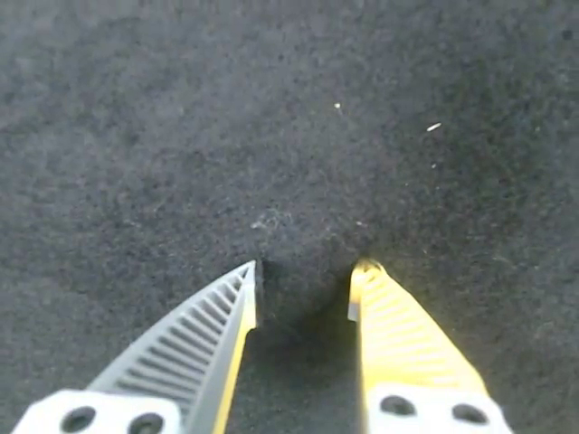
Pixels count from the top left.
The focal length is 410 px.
Input: Could you check if the surface at <178, 127> is closer to the camera than 20 cm? Write 1 for yes and 0 for no.
Output: 1
Input: Work out how far the black cloth at <272, 136> is from the camera's viewpoint. (in centimeters) Roughly is fine.
Output: That's 10 cm.
Input: i need the depth for the surface at <425, 172>
(in centimeters) Roughly is fine.
Output: Approximately 10 cm.
Input: Give me the depth of the surface at <346, 48>. (in centimeters) Roughly is fine.
Output: 9 cm, roughly.
Input: How much distance separates the camera from the surface at <318, 175>, in centimeters? Roughly is fine.
Output: It's 10 cm away.
